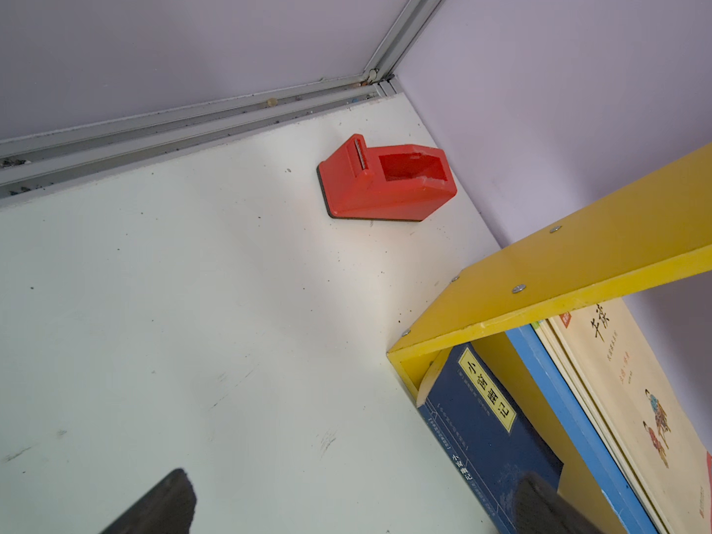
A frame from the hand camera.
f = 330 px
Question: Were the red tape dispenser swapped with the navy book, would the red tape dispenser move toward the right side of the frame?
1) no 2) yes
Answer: 2

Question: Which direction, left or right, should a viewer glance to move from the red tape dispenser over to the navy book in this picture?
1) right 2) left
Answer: 1

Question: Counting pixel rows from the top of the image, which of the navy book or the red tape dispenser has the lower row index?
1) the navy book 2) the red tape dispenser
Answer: 2

